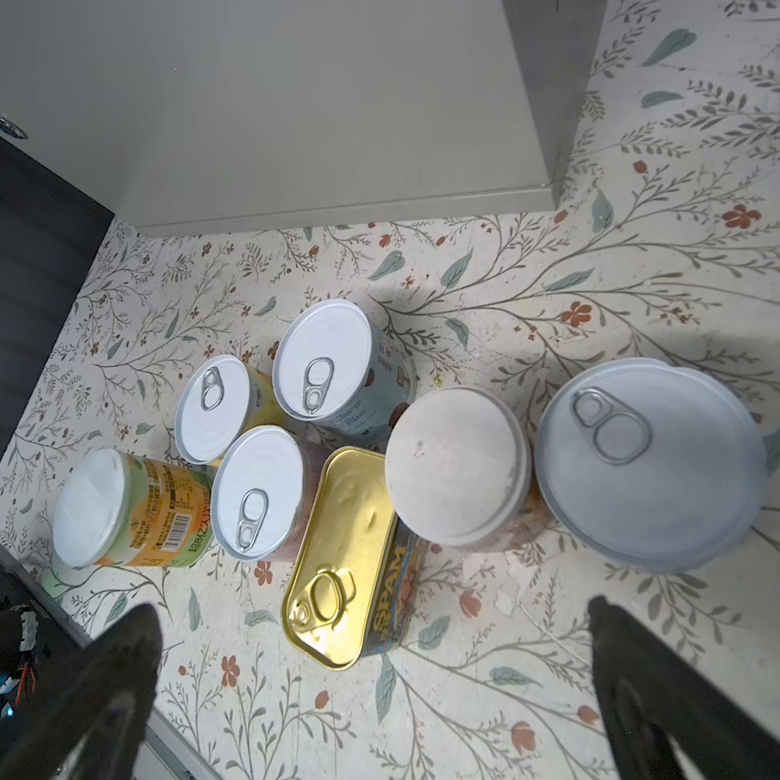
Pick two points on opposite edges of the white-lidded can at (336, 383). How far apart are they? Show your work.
Physical span ~ 6.5 cm
Edges: (309, 421), (377, 327)
Apparent span = sqrt((377 - 309)**2 + (421 - 327)**2) = 116 px
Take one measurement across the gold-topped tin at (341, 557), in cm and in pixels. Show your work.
Physical span ~ 6.5 cm
Edges: (302, 545), (415, 580)
Apparent span = sqrt((415 - 302)**2 + (580 - 545)**2) = 118 px
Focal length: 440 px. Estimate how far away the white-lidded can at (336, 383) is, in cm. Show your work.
Depth = focal length * physical span / apparent span = 440 * 6.5 / 116 = 24.7 cm
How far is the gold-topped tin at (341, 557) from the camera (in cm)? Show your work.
Depth = focal length * physical span / apparent span = 440 * 6.5 / 118 = 24.2 cm
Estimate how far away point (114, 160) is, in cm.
42.2
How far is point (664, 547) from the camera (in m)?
0.153
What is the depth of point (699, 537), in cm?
14.9
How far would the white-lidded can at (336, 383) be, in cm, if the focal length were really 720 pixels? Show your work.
Depth = focal length * physical span / apparent span = 720 * 6.5 / 116 = 40.3 cm
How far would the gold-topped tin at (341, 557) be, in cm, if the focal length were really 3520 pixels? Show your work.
Depth = focal length * physical span / apparent span = 3520 * 6.5 / 118 = 193.9 cm
